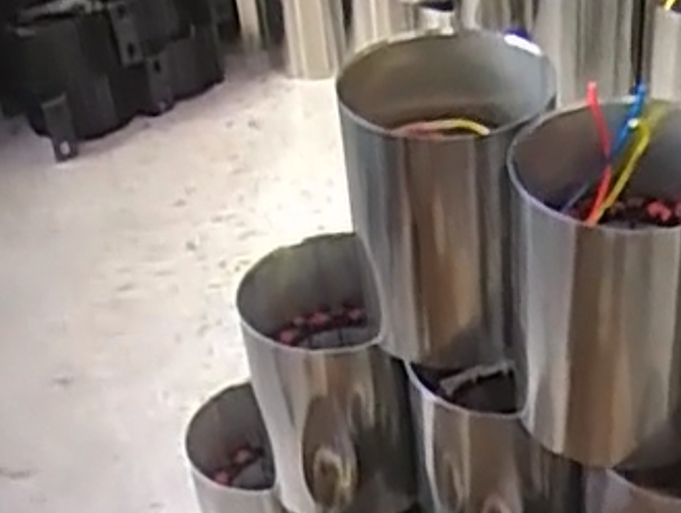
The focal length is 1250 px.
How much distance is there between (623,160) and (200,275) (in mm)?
755

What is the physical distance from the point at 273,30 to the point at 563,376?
3.412ft

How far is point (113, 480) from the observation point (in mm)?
1143

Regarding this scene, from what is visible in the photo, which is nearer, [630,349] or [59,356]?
[630,349]

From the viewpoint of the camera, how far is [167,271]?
1358 mm

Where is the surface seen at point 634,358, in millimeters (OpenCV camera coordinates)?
(154, 53, 641)

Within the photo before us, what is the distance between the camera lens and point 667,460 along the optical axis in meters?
0.670

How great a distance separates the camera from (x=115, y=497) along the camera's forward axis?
1120mm

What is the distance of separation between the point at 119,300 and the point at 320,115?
1.106ft

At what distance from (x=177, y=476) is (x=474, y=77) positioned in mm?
514

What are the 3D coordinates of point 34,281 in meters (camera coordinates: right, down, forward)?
(-0.322, 0.027, 1.397)

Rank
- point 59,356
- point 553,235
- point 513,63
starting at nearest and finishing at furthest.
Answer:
point 553,235 → point 513,63 → point 59,356

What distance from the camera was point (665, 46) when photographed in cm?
105.7

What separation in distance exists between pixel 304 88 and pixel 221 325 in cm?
43.9

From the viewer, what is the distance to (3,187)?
1514mm

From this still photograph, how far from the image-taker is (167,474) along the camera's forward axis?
111.4cm

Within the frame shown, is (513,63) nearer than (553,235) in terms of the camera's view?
No

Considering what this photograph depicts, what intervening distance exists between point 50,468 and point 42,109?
53.8cm

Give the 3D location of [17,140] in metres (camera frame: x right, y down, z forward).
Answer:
(-0.375, -0.137, 1.553)

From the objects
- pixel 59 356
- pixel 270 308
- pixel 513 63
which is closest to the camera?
pixel 513 63

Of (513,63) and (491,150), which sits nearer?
(491,150)

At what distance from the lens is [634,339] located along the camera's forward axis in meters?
0.635

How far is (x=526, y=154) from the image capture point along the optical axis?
68.3 cm
